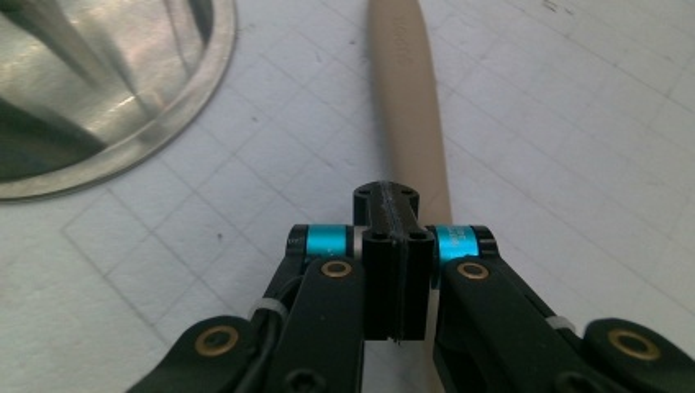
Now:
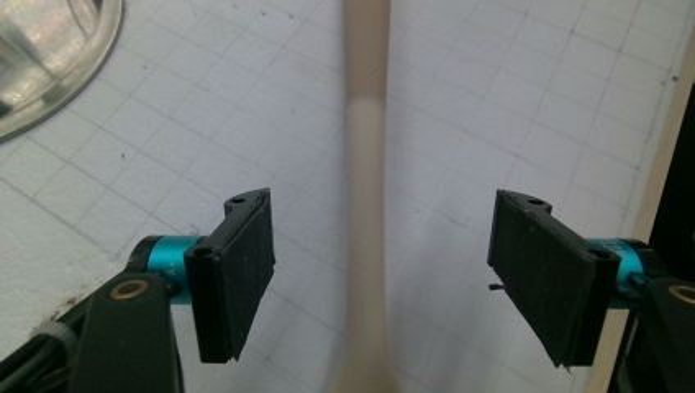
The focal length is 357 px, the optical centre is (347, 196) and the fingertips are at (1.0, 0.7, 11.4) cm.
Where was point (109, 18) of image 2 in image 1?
[219, 48]
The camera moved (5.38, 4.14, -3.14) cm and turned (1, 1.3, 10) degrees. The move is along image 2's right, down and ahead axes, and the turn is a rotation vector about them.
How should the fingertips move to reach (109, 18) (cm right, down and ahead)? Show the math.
In image 1: (219, 48)
Lens distortion: small
With the camera's turn undone = (219, 48) rotated by (-1, -1.3, -10) degrees = (187, 79)
Shift in x = 187 - 109 = 78 px
Pixels from centre = 187 - 347 = -160 px
Depth = (focal length * move right - pixels from centre * move ahead) / shift = (357 * 5.38 - (-160) * (-3.14)) / 78 = (1920.66 - 502.4) / 78 = 1418.26 / 78 = 18.2 cm
Right of the camera: about -12.3 cm
Down from the camera: about -9.2 cm
Offset = (right, down, depth) - fingertips = (-12.3, -9.2, 18.2) - (1.0, 0.7, 11.4) = (-13.3, -9.9, 6.8) cm
If I closed now, would that point be between the fingertips? no
